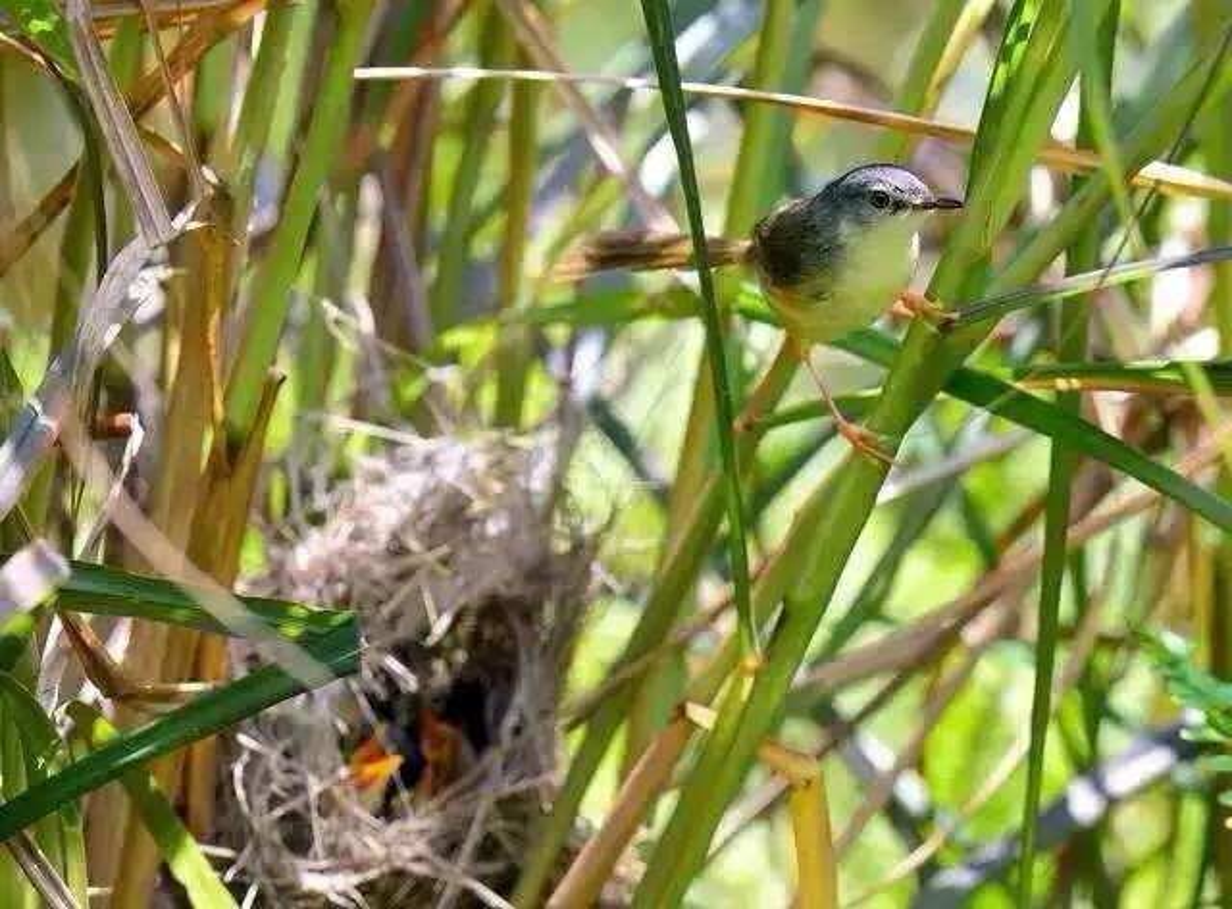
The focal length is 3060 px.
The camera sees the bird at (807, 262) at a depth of 0.65 m.
